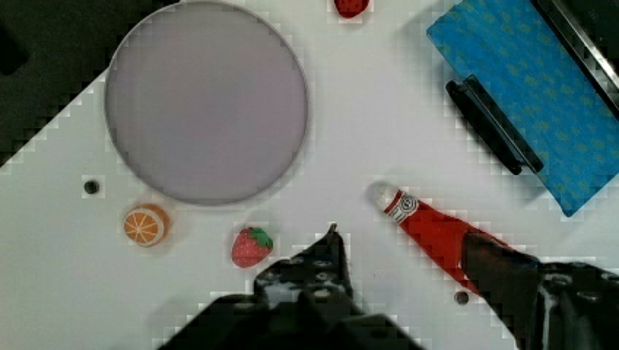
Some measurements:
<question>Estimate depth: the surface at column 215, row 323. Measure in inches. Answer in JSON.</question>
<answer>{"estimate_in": 3.8}</answer>
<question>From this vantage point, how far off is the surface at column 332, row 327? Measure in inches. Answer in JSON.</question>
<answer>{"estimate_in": 3.5}</answer>
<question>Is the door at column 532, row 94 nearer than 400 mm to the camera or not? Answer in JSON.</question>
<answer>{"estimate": false}</answer>
